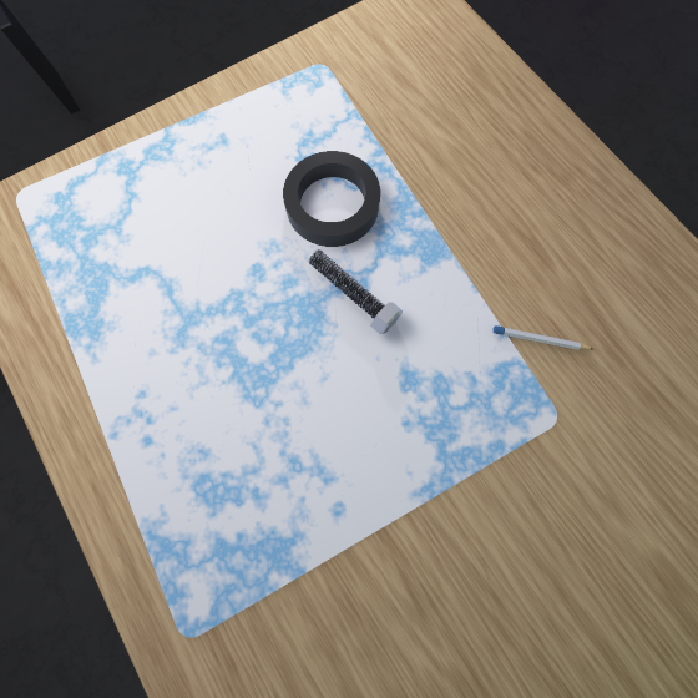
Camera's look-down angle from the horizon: 76°
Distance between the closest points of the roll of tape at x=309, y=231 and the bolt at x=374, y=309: 14mm
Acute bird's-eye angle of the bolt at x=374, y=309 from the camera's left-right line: 43°
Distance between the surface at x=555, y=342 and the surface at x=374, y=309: 193mm
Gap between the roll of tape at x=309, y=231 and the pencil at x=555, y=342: 177mm
